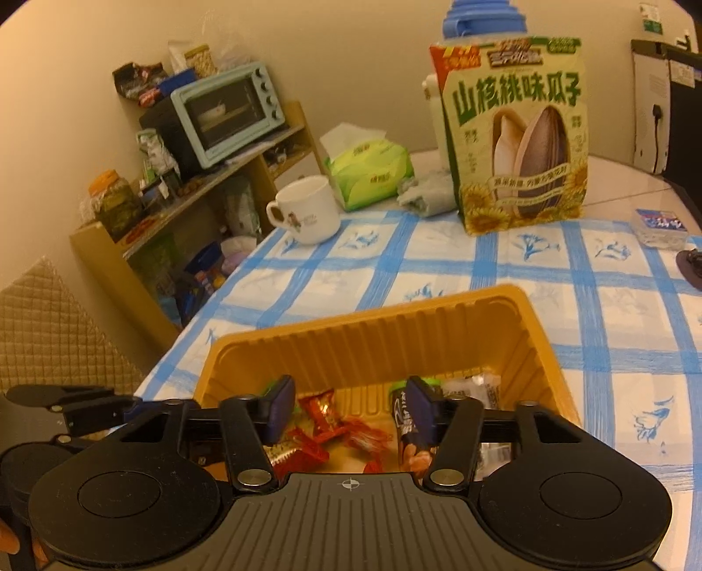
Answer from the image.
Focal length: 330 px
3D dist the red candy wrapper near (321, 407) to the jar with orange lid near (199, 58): 1.182 metres.
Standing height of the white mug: 0.080 metres.
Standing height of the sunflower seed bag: 0.231 metres.
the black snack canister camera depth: 0.200 metres.
